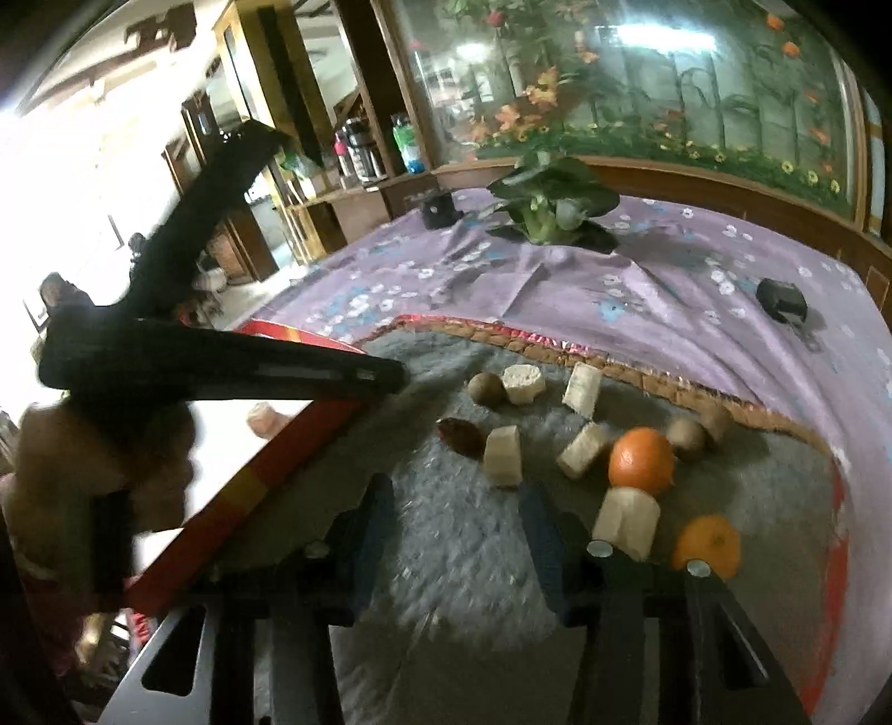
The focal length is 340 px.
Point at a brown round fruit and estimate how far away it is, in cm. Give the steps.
Position in the image: (484, 388)
Edges: (480, 372), (491, 406)
Size in the image = √((491 − 480)² + (406 − 372)²) = 36 px
Physical size ≈ 2.2 cm
Depth = focal length × physical size / size in the image = 340 × 2.2 / 36 = 20.8 cm
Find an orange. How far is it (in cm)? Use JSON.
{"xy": [642, 462], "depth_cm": 13.4}
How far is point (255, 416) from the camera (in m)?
0.231
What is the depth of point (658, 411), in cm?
17.6
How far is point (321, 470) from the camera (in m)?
0.207
